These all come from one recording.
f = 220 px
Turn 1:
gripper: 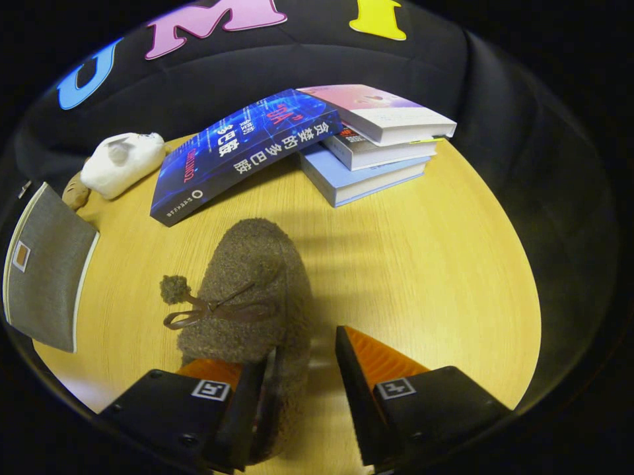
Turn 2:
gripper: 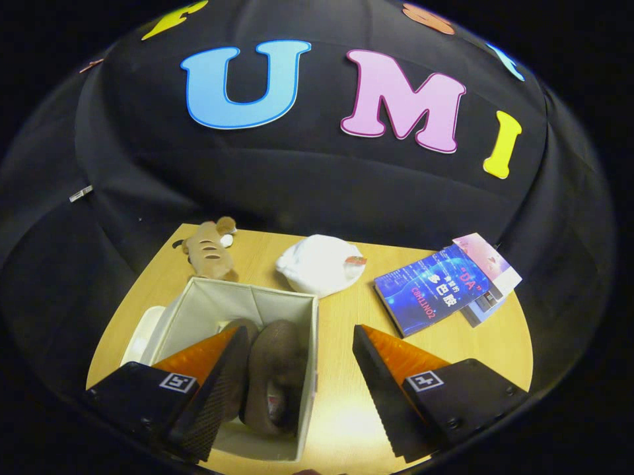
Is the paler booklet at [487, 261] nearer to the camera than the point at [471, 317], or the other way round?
The nearer one is the point at [471, 317].
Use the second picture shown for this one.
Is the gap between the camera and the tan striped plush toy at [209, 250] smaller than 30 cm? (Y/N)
N
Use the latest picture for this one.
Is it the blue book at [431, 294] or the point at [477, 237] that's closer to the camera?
The closer one is the blue book at [431, 294].
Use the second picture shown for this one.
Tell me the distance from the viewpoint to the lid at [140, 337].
Depth: 31.9 cm.
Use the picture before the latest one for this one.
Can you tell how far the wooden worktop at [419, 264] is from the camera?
Somewhere near 21.1 cm.
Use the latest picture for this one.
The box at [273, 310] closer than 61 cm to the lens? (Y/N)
Y
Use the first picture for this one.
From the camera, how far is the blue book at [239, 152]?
21.7 cm or so.
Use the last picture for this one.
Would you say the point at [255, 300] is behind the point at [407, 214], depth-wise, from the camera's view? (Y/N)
N
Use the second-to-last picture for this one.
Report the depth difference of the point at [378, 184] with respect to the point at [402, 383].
About 20.3 cm.
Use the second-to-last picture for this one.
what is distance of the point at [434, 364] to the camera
I'd say 14.8 cm.
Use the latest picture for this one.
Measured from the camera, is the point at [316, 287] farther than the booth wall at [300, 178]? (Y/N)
N
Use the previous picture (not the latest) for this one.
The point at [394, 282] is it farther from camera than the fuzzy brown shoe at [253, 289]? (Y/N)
Y
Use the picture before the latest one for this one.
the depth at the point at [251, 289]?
Approximately 12.9 cm.
